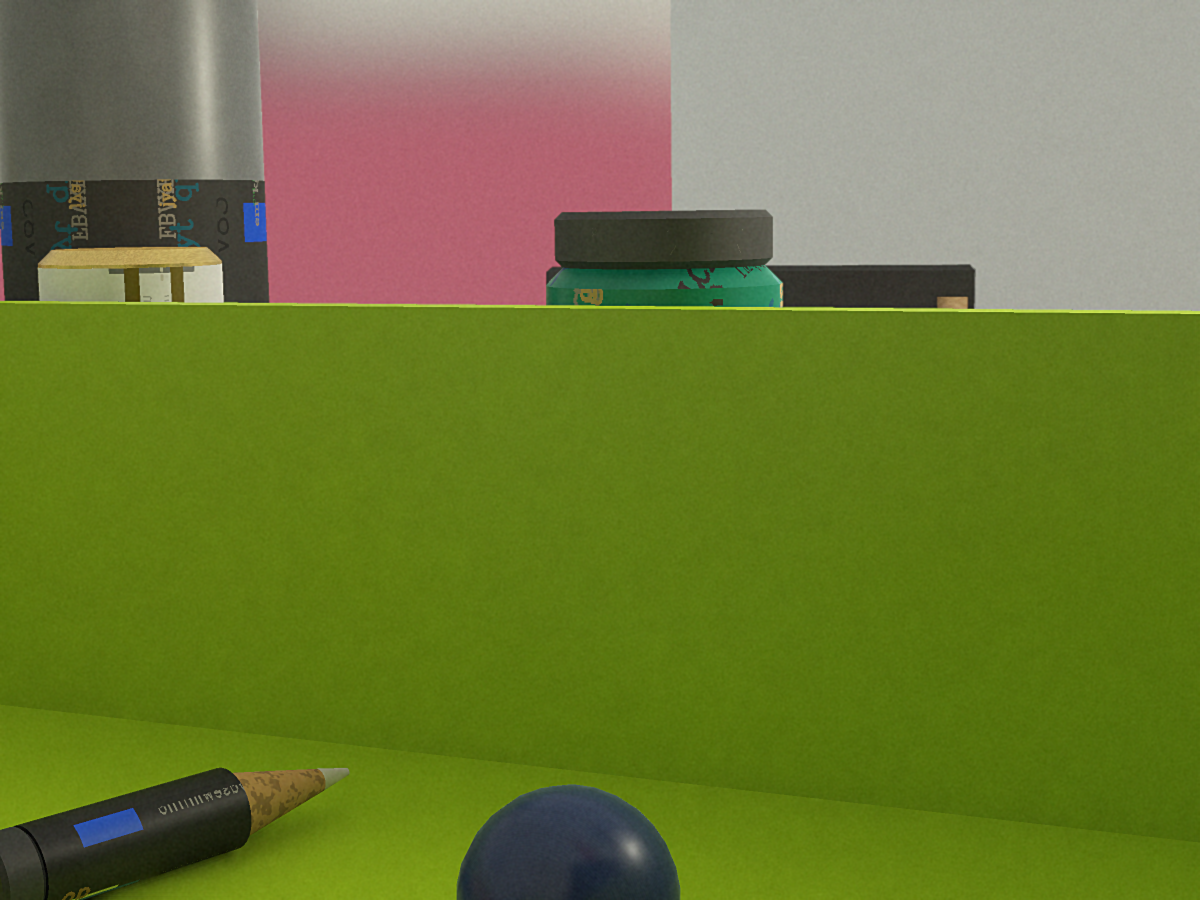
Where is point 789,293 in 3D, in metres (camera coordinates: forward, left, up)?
(1.682, -0.183, 0.151)

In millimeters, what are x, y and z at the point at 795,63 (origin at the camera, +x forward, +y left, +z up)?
(5188, -583, 1152)

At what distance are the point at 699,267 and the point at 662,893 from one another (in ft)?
0.653

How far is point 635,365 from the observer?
1.379 ft

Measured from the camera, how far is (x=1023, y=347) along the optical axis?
15.18 inches

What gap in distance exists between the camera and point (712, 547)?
419 millimetres

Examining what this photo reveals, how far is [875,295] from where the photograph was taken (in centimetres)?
166.2

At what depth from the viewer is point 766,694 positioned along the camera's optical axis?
41.9cm

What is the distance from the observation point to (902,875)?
0.369 m

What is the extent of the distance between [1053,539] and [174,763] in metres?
0.229

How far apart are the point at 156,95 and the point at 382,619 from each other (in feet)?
0.661

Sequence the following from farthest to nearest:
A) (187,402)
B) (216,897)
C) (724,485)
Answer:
(187,402) → (724,485) → (216,897)

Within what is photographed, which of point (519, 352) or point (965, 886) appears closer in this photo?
point (965, 886)

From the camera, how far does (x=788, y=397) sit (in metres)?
0.407

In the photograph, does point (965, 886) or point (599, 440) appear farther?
point (599, 440)

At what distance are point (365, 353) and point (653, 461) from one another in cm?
8.2

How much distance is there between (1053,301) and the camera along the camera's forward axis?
4.357 metres

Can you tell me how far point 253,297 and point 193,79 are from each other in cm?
7.4

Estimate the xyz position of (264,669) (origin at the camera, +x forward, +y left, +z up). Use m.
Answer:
(0.472, 0.091, -0.060)

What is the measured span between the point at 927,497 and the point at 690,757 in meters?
0.089

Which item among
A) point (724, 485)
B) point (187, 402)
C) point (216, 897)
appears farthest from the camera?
point (187, 402)

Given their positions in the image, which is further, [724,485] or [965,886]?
[724,485]

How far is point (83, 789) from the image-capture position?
43.2 cm
